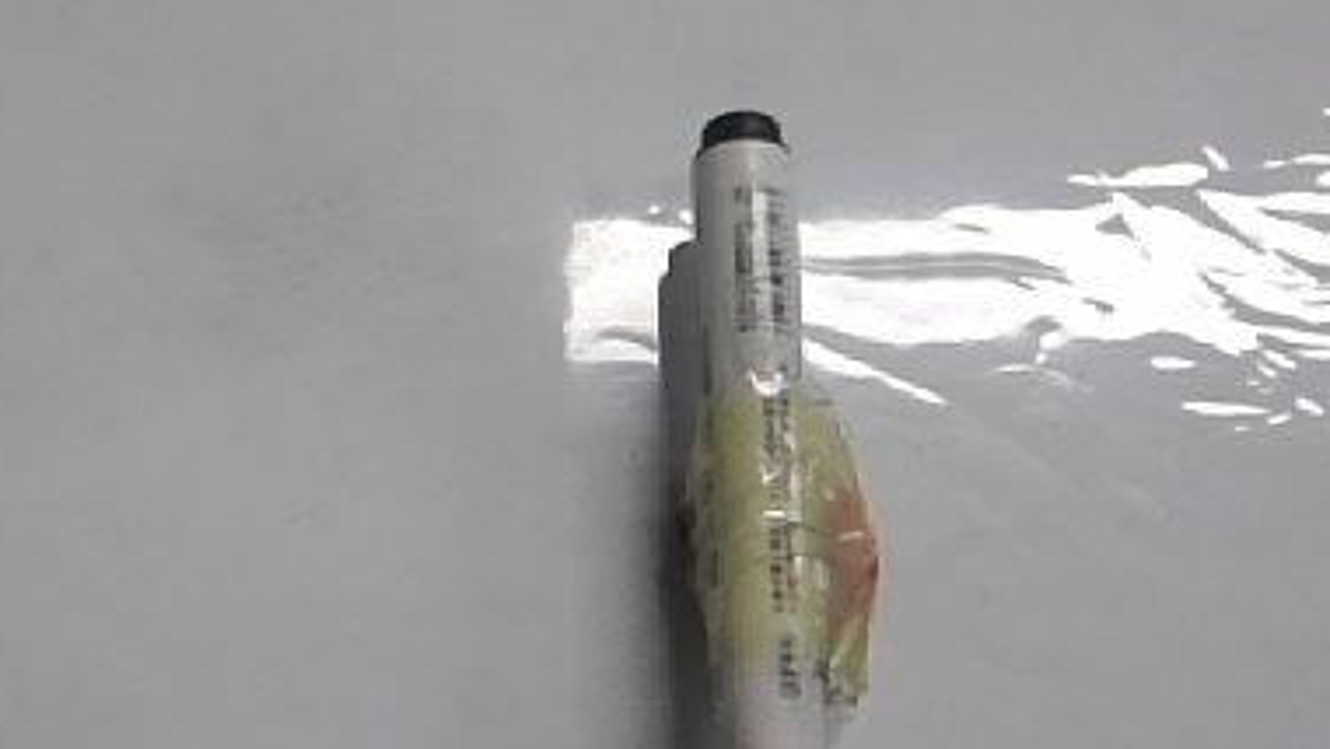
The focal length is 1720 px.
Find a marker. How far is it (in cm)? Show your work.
Position in the image: (782, 544)
Opposite edges: (691, 549), (867, 520)
Apparent size = √((867 - 691)² + (549 - 520)²) = 178 px
True size ≈ 2.8 cm
Depth = focal length × true size / apparent size = 1720 × 2.8 / 178 = 27.1 cm
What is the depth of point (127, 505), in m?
0.278
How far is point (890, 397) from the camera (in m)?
0.287
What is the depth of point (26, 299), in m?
0.291
